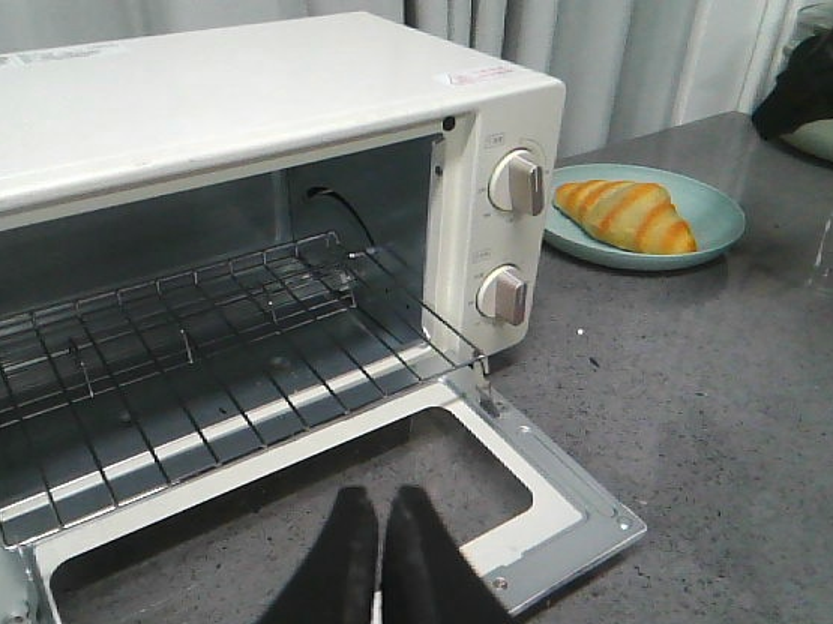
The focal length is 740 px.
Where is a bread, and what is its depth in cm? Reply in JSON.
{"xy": [625, 213], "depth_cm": 64.1}
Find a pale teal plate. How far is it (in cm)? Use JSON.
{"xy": [718, 221], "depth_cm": 68.2}
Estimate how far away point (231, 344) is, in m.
0.49
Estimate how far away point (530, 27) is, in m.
0.73
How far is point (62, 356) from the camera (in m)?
0.47
